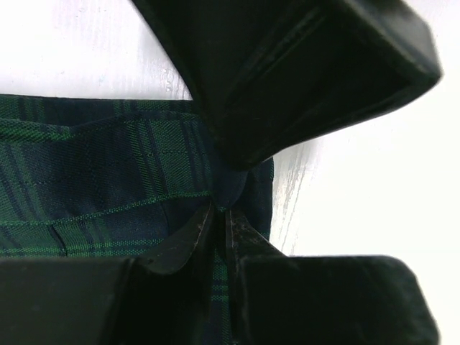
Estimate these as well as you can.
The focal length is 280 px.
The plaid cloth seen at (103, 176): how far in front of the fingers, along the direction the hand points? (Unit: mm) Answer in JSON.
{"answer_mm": 6}
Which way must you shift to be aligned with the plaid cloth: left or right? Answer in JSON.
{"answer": "left"}
